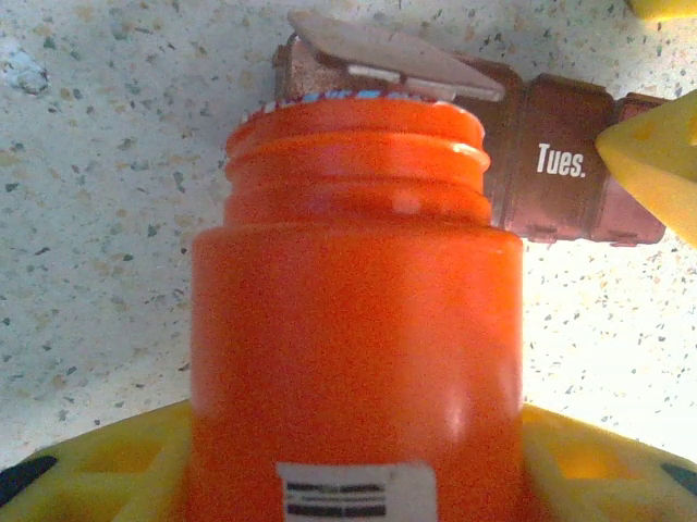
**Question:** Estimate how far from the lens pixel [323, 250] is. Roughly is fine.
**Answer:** About 46 millimeters.

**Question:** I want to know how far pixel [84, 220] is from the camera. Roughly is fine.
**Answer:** Somewhere near 98 millimeters.

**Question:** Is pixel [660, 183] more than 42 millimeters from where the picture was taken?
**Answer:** yes

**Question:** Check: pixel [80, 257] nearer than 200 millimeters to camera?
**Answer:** yes

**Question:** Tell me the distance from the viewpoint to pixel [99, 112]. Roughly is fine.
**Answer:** The camera is 94 millimeters from pixel [99, 112].

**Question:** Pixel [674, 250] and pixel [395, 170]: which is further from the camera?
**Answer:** Pixel [674, 250] lies farther out.

